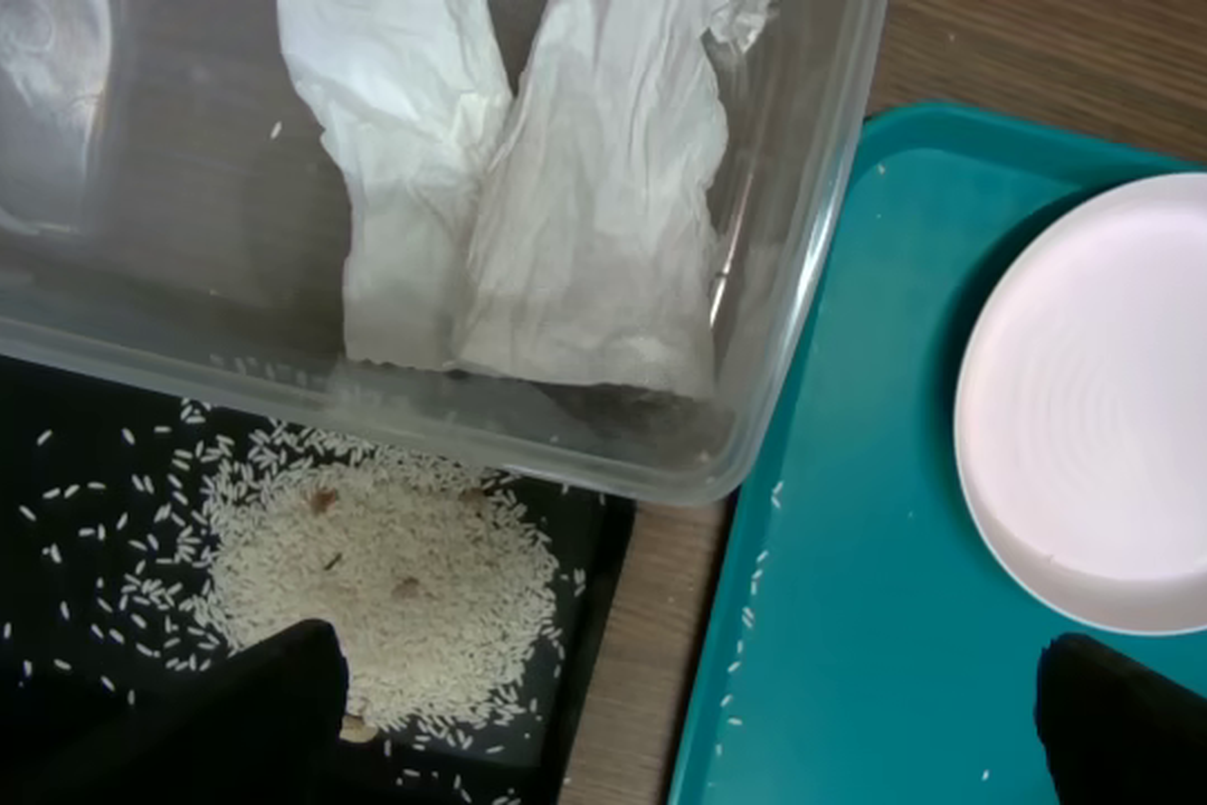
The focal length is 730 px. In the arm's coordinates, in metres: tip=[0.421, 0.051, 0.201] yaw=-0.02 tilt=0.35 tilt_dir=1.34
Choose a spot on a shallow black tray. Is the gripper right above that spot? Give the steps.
Shallow black tray: pixel (34, 399)
Going straight down, the gripper lands at: (661, 486)
Offset right in the image ≈ -0.239 m
Offset up in the image ≈ 0.012 m
Image right, in the arm's axes = (cos(yaw), sin(yaw)) = (cos(-0.02), sin(-0.02)) = (1.000, -0.020)
Image up, in the arm's axes = (-sin(yaw), cos(yaw)) = (0.020, 1.000)
Move = offset right × image right + offset up × image up = -0.239 × (1.000, -0.020) + 0.012 × (0.020, 1.000) = (-0.239, 0.017) m
Target = tip + move = (0.421, 0.051) + (-0.239, 0.017) = (0.182, 0.068) m
Distance to move = √((-0.239)² + 0.017²) = 0.240 m
Lined up (within 0.02 m)? 0.240 ≥ 0.02, so no
